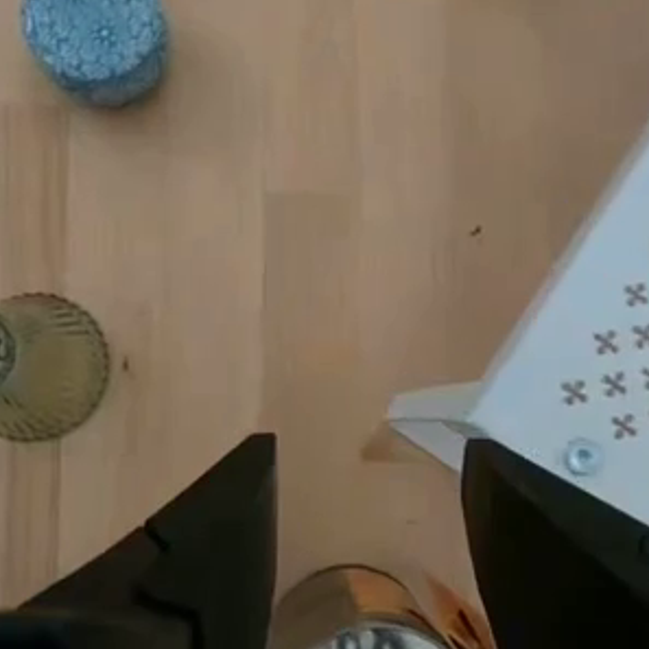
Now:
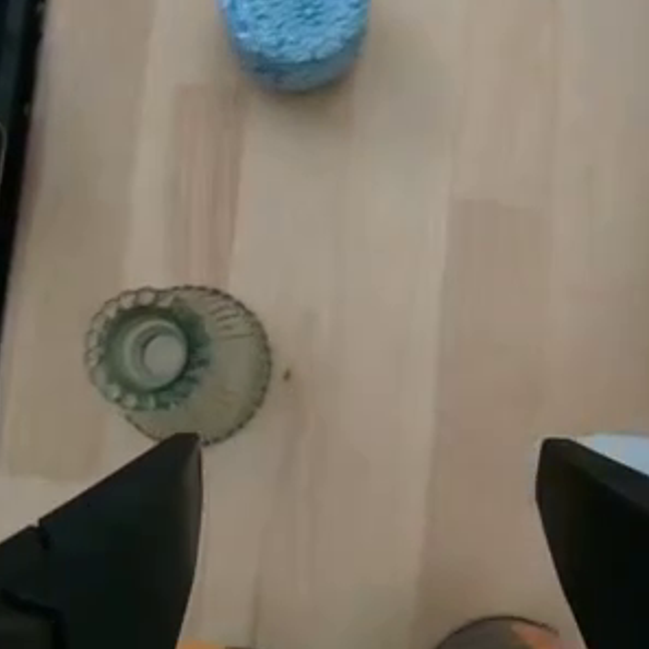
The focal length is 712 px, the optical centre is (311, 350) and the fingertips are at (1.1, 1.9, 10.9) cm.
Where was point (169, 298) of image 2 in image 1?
out of view
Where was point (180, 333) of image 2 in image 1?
out of view
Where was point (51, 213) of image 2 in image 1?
out of view
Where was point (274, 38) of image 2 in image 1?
[74, 59]
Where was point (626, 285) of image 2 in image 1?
[427, 257]
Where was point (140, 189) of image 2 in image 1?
out of view
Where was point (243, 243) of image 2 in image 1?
[75, 250]
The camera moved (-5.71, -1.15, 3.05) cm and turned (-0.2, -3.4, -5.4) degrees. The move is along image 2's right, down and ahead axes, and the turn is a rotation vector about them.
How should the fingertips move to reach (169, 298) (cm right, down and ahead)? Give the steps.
Same point in image 1: out of view, so can't triangulate
Depth by eye ≈ 22.3 cm
Right of the camera = (x - centre x) * depth / focal length = (169 - 311) * 22.3 / 712 = -4.4 cm
Down from the camera = (y - centre y) * depth / focal length = (298 - 350) * 22.3 / 712 = -1.6 cm
Offset = (right, down, depth) - fingertips = (-4.4, -1.6, 22.3) - (1.1, 1.9, 10.9) = (-5.5, -3.5, 11.4) cm
Would the fingertips close on that exact spot? no
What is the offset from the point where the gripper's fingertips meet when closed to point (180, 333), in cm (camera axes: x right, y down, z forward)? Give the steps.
Same point in image 1: out of view, so can't triangulate
Depth by eye ≈ 22.3 cm
Right of the camera = (x - centre x) * depth / focal length = (180 - 311) * 22.3 / 712 = -4.1 cm
Down from the camera = (y - centre y) * depth / focal length = (333 - 350) * 22.3 / 712 = -0.5 cm
Offset = (right, down, depth) - fingertips = (-4.1, -0.5, 22.3) - (1.1, 1.9, 10.9) = (-5.2, -2.4, 11.4) cm
Would the fingertips close on that exact spot? no
